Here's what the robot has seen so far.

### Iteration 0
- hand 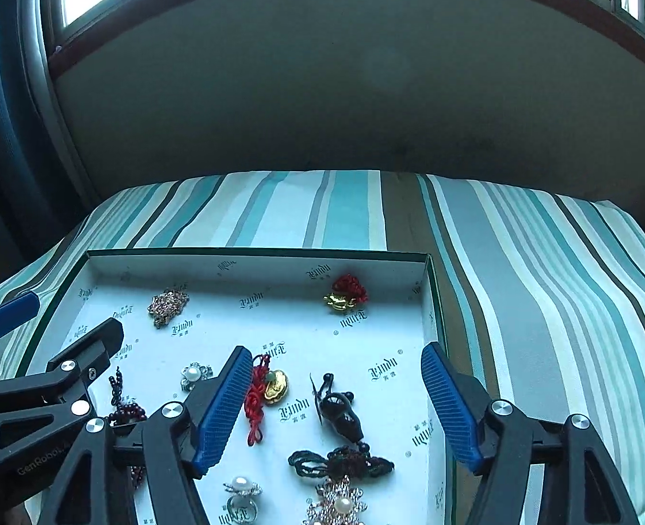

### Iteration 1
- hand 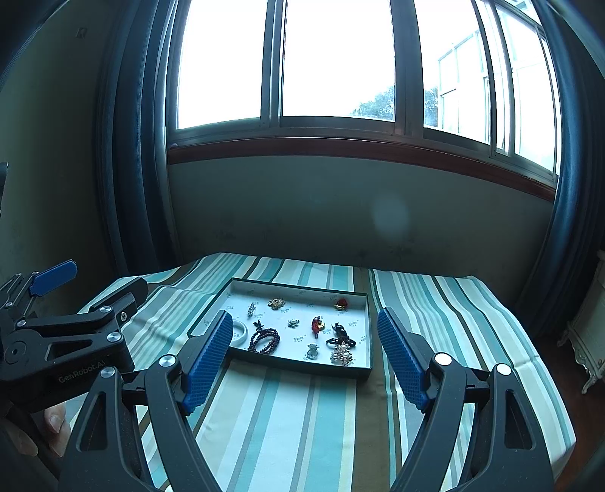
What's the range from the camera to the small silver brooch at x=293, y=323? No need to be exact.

458 mm

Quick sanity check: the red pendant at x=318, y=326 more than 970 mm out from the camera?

nope

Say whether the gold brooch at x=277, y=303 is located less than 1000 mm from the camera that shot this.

yep

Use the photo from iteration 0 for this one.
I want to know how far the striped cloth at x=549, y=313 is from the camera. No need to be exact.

179 mm

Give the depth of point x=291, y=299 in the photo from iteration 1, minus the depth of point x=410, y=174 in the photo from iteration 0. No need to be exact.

167 mm

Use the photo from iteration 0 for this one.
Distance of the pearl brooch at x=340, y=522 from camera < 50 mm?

nope

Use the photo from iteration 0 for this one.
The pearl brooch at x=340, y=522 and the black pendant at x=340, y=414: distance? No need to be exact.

59 mm

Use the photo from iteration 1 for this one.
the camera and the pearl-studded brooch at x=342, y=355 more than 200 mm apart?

yep

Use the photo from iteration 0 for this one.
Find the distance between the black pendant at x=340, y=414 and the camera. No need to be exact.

137 mm

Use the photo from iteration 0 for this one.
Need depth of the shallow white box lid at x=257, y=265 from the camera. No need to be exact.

213 mm

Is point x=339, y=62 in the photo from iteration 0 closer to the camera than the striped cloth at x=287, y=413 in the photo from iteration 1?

nope

